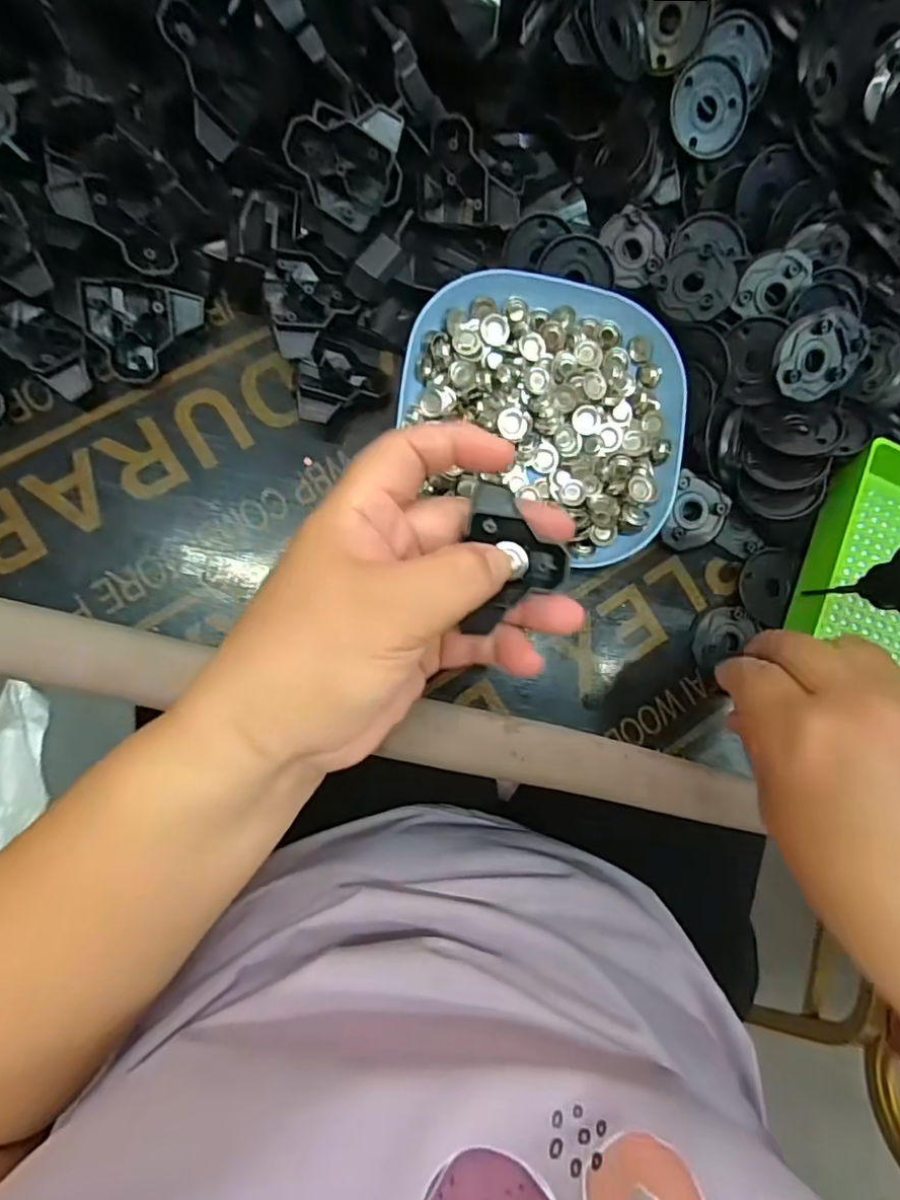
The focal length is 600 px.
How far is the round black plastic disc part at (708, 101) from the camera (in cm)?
31.2
